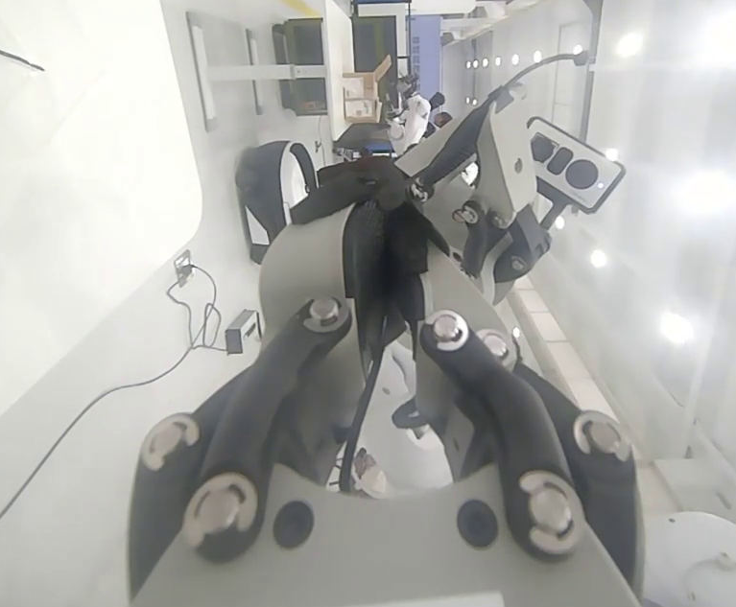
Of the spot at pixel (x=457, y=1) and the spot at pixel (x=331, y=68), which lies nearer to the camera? the spot at pixel (x=331, y=68)
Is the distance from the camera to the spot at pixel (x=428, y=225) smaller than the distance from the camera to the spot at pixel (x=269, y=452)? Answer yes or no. no
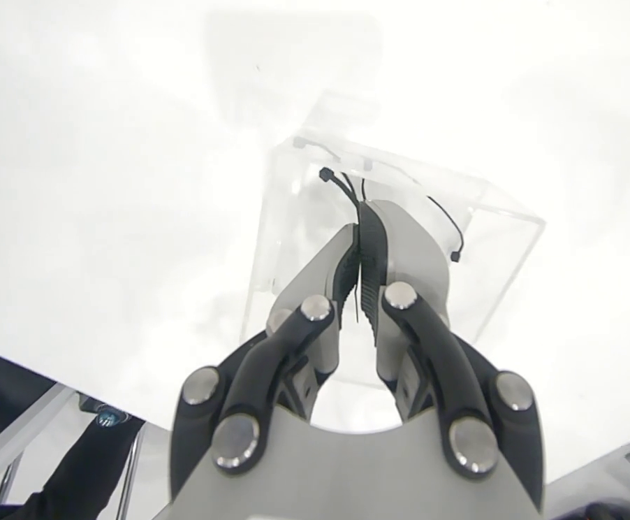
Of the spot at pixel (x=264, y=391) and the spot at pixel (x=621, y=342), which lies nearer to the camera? the spot at pixel (x=264, y=391)
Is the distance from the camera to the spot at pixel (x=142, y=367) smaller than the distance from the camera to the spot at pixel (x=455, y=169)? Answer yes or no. no
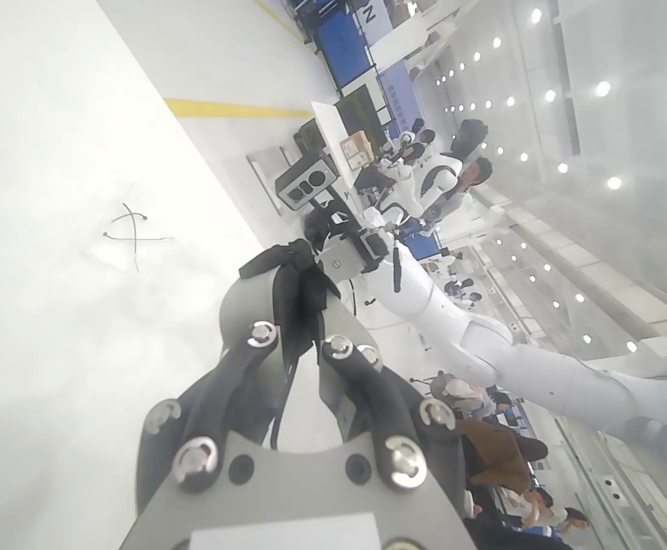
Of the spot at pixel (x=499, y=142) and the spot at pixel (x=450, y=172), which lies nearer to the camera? the spot at pixel (x=450, y=172)
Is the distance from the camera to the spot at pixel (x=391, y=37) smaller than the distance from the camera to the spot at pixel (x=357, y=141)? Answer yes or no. no
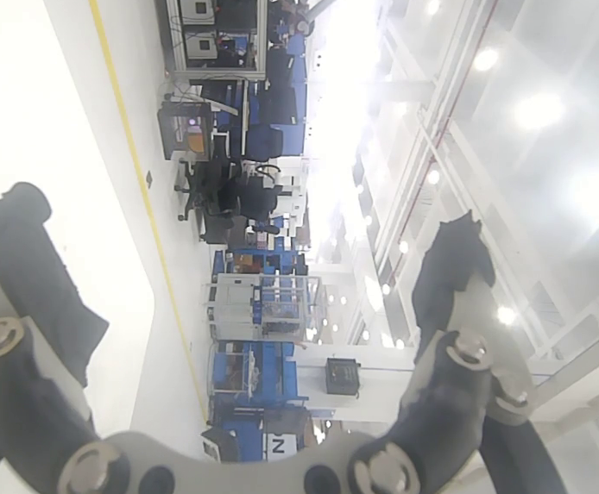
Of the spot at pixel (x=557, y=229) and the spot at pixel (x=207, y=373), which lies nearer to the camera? the spot at pixel (x=557, y=229)
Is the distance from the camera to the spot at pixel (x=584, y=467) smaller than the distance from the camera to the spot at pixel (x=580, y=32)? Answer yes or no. no
